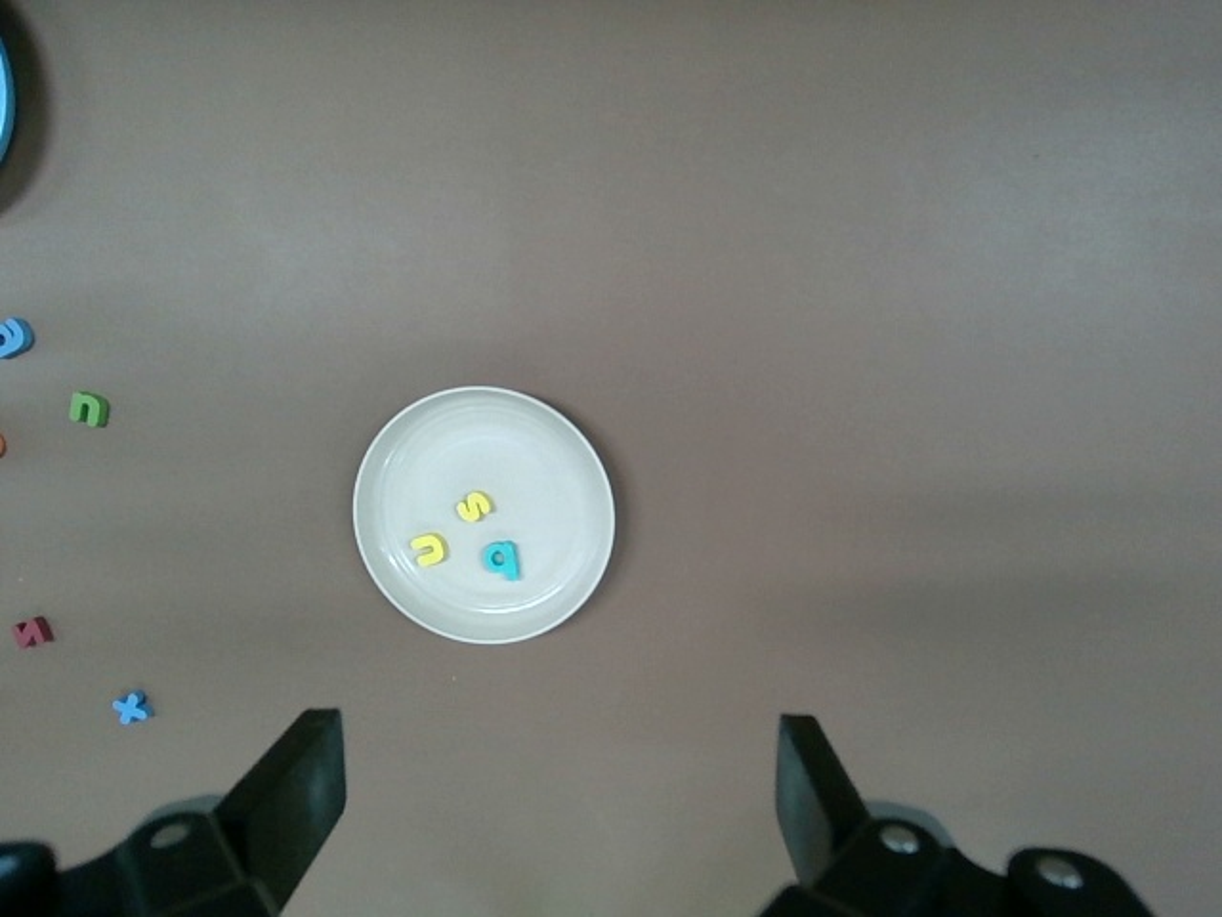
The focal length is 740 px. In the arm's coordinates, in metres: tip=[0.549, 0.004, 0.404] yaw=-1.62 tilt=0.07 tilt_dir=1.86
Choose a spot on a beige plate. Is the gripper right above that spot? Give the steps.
Beige plate: pixel (564, 459)
Where the gripper would land: (631, 466)
Offset right in the picture ≈ -0.050 m
Offset up in the picture ≈ 0.007 m
Picture right, in the arm's axes = (cos(yaw), sin(yaw)) = (cos(-1.62), sin(-1.62)) = (-0.049, -0.999)
Picture up, in the arm's axes = (-sin(yaw), cos(yaw)) = (0.999, -0.049)
Move = offset right * picture right + offset up * picture up = -0.050 * (-0.049, -0.999) + 0.007 * (0.999, -0.049) = (0.009, 0.050) m
Goal = tip + move = (0.549, 0.004) + (0.009, 0.050) = (0.558, 0.054) m
Length of the move = sqrt(0.009^2 + 0.050^2) = 0.051 m
Lined up (within 0.02 m)? 0.051 >= 0.02, so no
